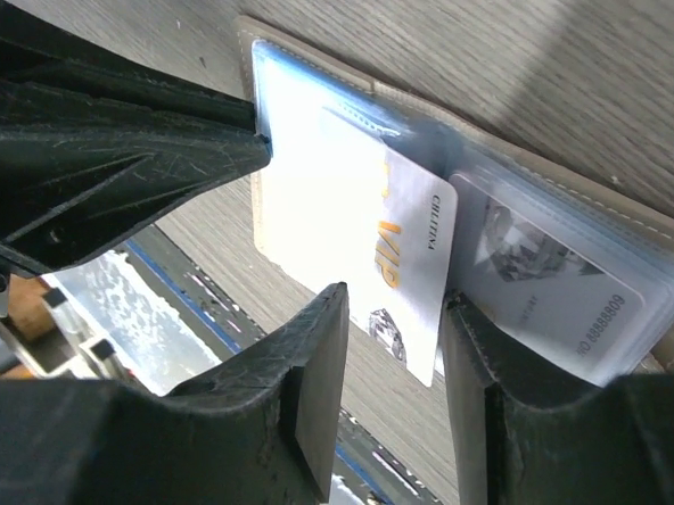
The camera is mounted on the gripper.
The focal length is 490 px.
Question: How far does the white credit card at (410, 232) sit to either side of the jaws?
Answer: Right 5 mm

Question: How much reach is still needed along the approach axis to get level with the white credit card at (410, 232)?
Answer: 10 mm

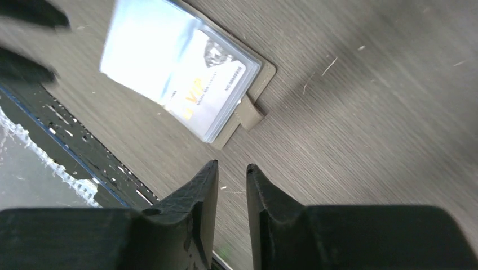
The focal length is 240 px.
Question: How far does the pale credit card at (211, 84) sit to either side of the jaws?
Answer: Left 19 mm

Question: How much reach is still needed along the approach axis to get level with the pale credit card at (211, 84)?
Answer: 96 mm

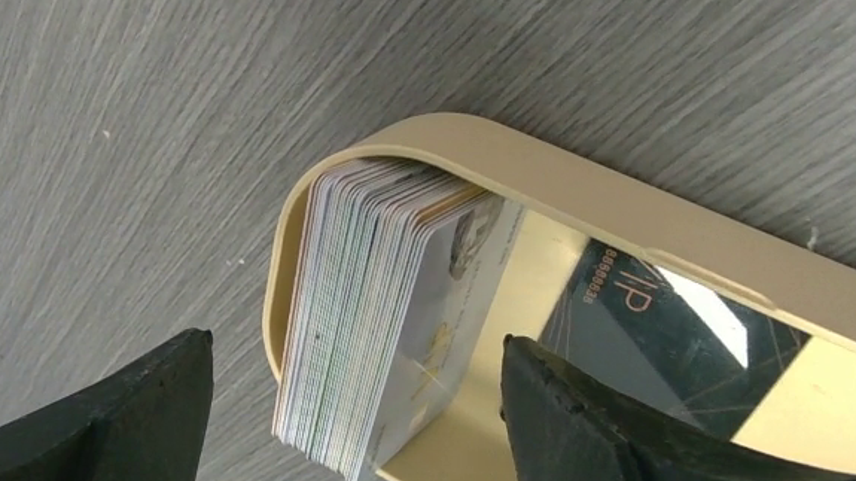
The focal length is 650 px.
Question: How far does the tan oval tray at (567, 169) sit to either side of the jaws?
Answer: Right 51 mm

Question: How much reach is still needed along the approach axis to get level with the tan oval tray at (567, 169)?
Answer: 34 mm

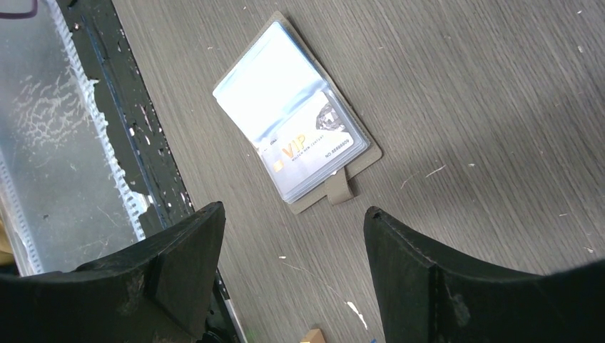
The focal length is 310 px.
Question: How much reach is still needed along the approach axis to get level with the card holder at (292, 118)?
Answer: 134 mm

